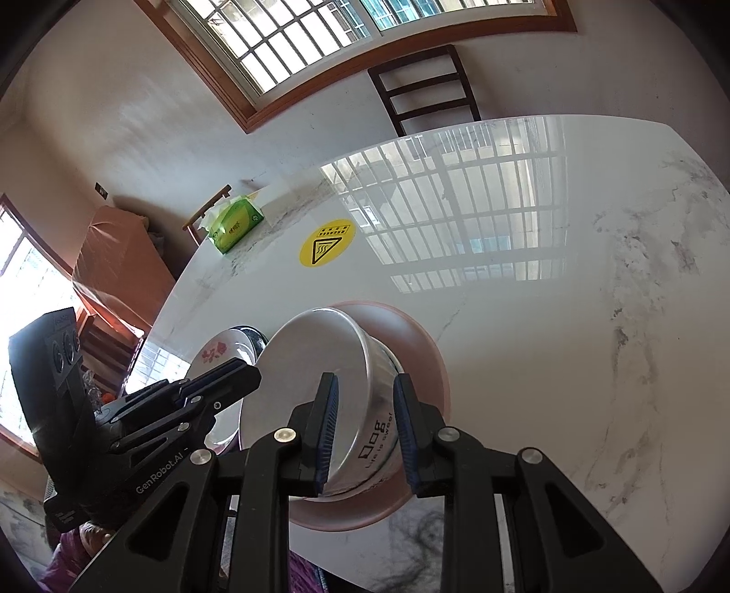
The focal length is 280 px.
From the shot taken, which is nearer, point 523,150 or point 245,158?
point 523,150

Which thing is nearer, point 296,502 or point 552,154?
point 296,502

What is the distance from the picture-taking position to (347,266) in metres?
0.347

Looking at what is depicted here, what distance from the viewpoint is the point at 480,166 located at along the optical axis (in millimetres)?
344

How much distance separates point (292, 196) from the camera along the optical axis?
0.587 metres

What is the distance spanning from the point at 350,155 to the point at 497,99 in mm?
692

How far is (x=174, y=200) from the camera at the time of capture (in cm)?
157.9

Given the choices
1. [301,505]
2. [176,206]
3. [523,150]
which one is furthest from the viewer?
[176,206]

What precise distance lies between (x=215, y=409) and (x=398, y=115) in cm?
112.9

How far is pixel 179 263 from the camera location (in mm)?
2216

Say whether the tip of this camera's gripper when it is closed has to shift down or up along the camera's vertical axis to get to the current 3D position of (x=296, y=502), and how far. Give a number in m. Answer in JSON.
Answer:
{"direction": "down", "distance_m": 0.077}

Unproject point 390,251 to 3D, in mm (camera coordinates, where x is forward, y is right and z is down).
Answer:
(327, 31, -70)

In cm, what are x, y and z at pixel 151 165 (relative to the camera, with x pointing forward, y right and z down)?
(130.9, -145.1, -98.4)

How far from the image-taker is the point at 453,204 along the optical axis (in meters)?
0.323

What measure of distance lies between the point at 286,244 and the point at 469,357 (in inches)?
14.31

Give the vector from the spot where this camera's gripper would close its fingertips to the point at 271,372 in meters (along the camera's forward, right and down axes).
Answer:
(0.050, -0.064, 0.005)

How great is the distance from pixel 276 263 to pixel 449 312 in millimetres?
306

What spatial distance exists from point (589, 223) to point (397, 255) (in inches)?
8.88

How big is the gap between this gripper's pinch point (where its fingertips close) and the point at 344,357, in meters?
0.039

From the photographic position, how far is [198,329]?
0.467 m

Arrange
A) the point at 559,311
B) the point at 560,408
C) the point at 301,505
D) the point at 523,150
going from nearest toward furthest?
the point at 301,505
the point at 560,408
the point at 559,311
the point at 523,150

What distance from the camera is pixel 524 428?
162 mm

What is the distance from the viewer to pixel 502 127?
381 millimetres

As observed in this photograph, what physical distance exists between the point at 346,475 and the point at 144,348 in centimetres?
77.6

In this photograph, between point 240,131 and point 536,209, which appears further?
point 240,131

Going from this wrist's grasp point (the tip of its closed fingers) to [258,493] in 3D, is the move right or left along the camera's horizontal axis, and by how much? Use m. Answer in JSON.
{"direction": "left", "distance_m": 0.027}

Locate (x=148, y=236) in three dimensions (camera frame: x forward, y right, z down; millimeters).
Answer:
(1754, -1771, -603)
